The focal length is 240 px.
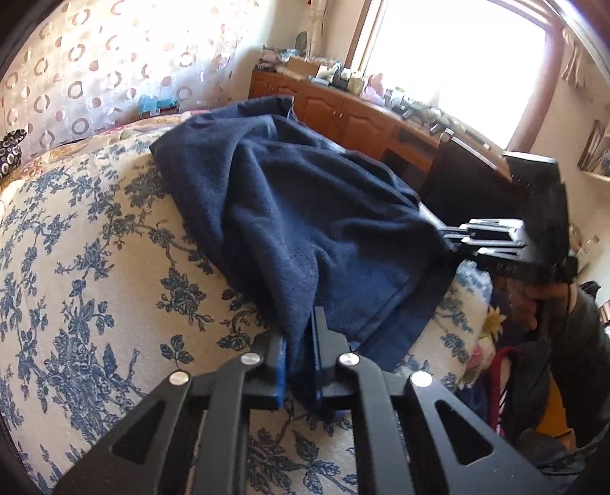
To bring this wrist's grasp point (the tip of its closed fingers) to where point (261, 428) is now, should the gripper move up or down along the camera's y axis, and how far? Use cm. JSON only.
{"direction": "down", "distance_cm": 5.5}

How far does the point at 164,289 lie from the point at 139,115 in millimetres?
2024

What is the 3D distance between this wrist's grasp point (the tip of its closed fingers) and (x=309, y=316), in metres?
0.02

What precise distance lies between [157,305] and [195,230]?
6.2 centimetres

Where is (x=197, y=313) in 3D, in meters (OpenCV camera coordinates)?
(-0.064, 0.037, 0.129)

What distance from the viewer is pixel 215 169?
163 mm

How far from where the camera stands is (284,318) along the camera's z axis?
101mm

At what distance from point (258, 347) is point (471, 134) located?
1.66 meters

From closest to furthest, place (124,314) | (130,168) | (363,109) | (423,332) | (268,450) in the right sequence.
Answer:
(268,450) < (124,314) < (423,332) < (130,168) < (363,109)

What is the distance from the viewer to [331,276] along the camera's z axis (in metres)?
0.15

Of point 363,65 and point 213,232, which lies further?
point 363,65

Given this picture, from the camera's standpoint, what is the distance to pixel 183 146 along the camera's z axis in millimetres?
173

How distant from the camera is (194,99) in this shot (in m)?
1.52

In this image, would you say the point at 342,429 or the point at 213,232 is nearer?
the point at 342,429

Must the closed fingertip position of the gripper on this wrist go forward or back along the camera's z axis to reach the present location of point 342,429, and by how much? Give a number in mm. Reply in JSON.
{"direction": "back", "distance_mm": 30}

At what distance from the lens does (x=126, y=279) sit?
0.13m

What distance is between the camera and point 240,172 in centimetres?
16.8

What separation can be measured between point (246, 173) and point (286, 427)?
0.17m

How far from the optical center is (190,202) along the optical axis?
15.3cm

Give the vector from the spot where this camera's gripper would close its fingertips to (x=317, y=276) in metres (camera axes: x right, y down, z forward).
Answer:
(0.008, -0.022, 0.002)

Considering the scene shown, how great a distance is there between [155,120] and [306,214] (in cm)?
131.3

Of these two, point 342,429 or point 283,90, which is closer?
point 342,429

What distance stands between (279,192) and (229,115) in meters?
0.15

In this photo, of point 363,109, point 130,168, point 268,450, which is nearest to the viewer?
point 268,450

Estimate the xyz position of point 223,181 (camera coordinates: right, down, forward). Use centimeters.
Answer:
(-5.9, -5.3, 16.0)

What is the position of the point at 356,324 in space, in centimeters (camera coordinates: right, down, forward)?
(3.2, 4.3, 13.4)

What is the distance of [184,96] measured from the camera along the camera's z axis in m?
1.44
